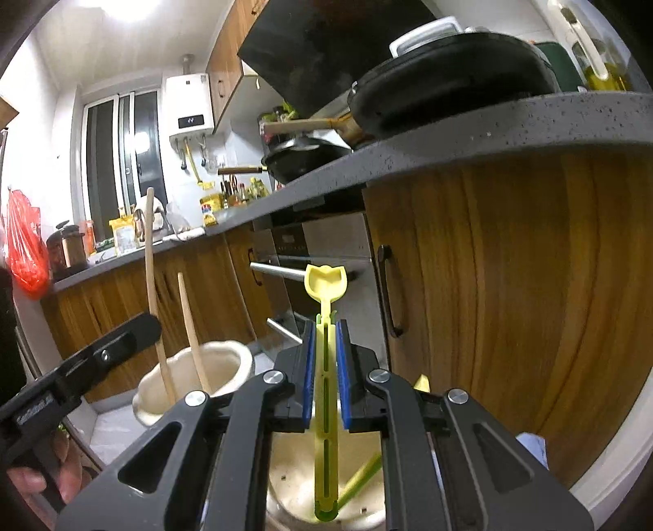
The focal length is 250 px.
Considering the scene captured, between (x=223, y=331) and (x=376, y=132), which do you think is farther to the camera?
(x=223, y=331)

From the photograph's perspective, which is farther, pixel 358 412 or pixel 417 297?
pixel 417 297

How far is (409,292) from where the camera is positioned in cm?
35.3

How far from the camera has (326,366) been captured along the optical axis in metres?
0.103

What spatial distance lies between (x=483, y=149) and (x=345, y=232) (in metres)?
0.282

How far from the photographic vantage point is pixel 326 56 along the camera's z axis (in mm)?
768

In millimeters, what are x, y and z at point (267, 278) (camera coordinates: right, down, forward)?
(-195, 36, 860)

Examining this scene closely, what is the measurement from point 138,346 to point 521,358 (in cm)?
36.2

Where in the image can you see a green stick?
(364, 475)

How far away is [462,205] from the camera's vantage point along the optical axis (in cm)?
24.2

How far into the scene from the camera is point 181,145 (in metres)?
1.480

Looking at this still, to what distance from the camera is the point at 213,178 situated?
1625 mm

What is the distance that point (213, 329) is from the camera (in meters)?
1.250

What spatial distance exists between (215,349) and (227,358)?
0.011m

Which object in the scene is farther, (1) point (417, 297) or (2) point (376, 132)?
(1) point (417, 297)

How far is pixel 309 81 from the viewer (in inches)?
36.42

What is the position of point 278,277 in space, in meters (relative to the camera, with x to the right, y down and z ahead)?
(-0.140, 0.028, 0.765)

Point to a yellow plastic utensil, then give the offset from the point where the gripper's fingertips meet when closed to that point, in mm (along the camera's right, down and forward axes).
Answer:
(325, 286), offset (0, -26, 18)

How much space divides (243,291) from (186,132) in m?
1.217
